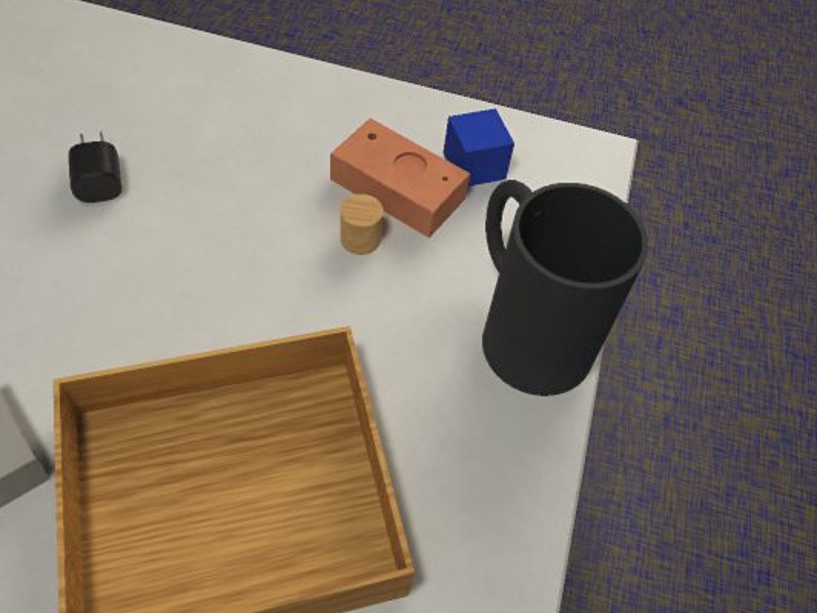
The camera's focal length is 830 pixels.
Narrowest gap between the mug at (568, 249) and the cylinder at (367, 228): 6.6 centimetres
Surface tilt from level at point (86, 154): 2 deg
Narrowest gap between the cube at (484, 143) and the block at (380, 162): 0.6 centimetres
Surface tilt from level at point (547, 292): 90 deg
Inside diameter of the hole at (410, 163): 2.2 centimetres
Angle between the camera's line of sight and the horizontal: 56 deg
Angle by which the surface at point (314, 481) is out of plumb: 90 deg
